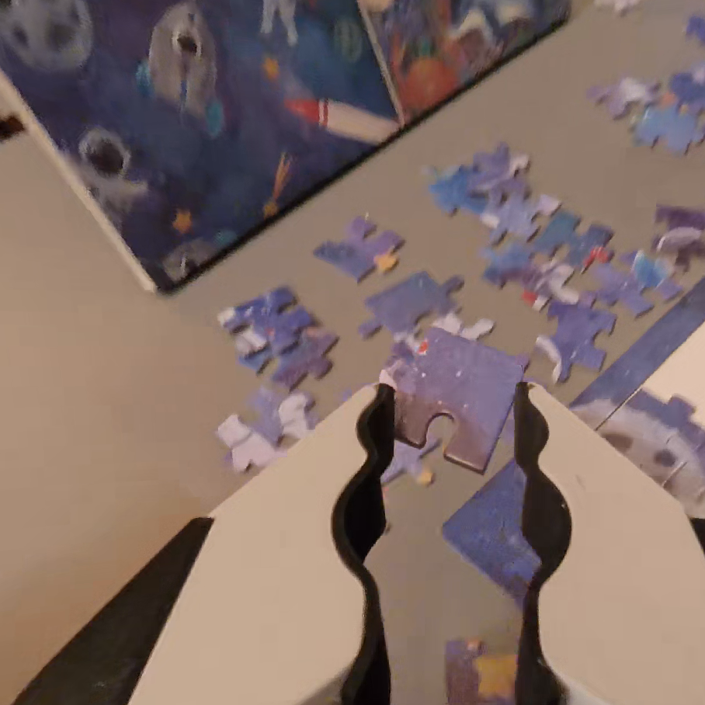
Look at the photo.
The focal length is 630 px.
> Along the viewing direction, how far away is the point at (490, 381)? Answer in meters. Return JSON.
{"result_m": 0.152}
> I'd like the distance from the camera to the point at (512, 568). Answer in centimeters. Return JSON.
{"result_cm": 18.5}
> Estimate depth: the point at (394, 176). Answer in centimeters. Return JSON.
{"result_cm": 32.3}
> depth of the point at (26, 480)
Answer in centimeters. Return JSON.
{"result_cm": 23.7}
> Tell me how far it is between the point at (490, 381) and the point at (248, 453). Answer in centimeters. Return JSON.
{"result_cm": 10.9}
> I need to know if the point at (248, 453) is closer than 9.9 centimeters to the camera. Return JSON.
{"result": false}
